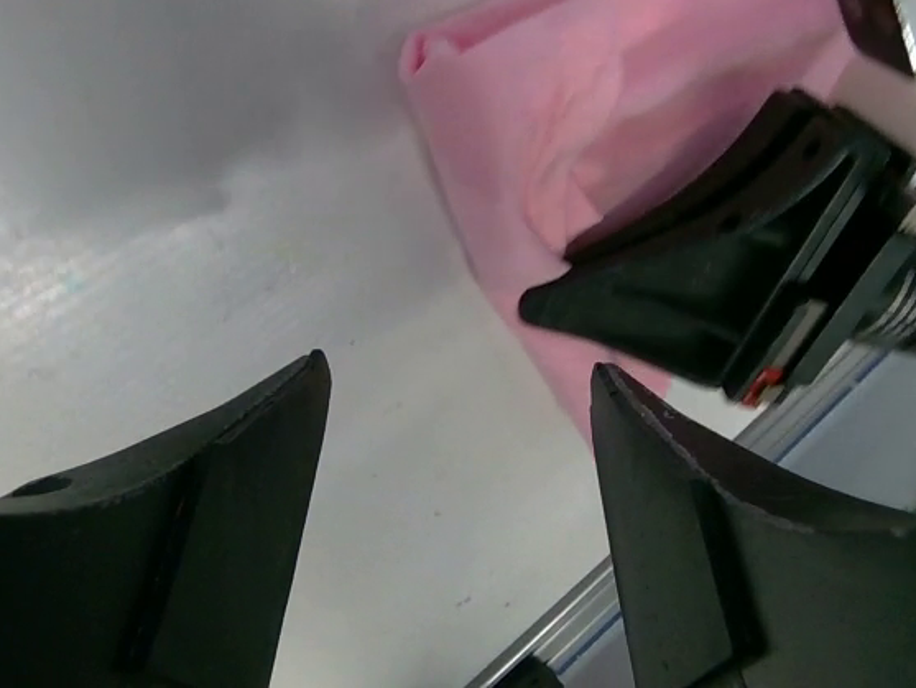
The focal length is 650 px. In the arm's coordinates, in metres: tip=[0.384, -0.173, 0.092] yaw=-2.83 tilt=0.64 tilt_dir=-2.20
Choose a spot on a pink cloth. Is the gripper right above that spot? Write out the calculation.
Pink cloth: at (594, 83)
Where the gripper would land: (341, 246)
Offset right in the picture ≈ 0.085 m
Offset up in the picture ≈ 0.046 m
Picture right, in the arm's axes = (cos(yaw), sin(yaw)) = (cos(-2.83), sin(-2.83)) = (-0.952, -0.307)
Picture up, in the arm's axes = (-sin(yaw), cos(yaw)) = (0.307, -0.952)
Move = offset right × picture right + offset up × picture up = 0.085 × (-0.952, -0.307) + 0.046 × (0.307, -0.952) = (-0.067, -0.070) m
Target = tip + move = (0.384, -0.173) + (-0.067, -0.070) = (0.317, -0.243) m
Distance to move = √((-0.067)² + (-0.070)²) = 0.097 m
Lined up (within 0.02 m)? 0.097 ≥ 0.02, so no
